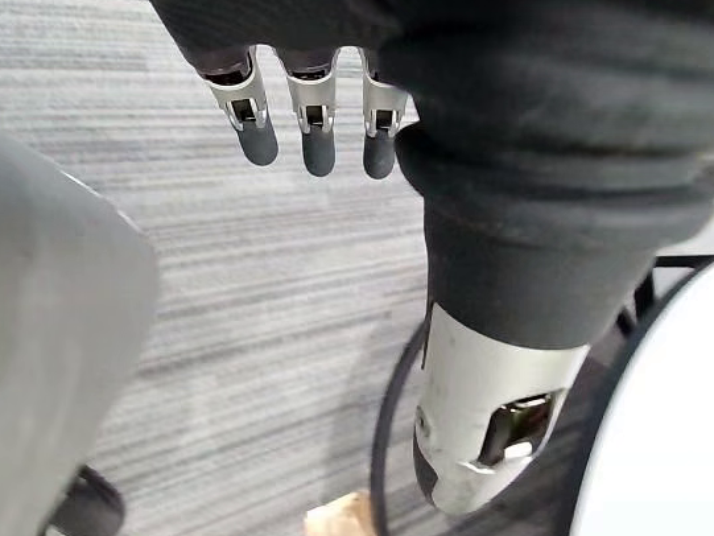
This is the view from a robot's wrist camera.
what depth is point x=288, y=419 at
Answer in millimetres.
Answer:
approximately 576 millimetres
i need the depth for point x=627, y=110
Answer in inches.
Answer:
approximately 1.9 inches
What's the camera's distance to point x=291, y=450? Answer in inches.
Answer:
approximately 22.8 inches
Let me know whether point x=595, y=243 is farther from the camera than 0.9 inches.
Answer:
yes
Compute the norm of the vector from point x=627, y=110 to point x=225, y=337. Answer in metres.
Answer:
approximately 0.545 metres
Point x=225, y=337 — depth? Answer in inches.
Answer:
approximately 21.2 inches
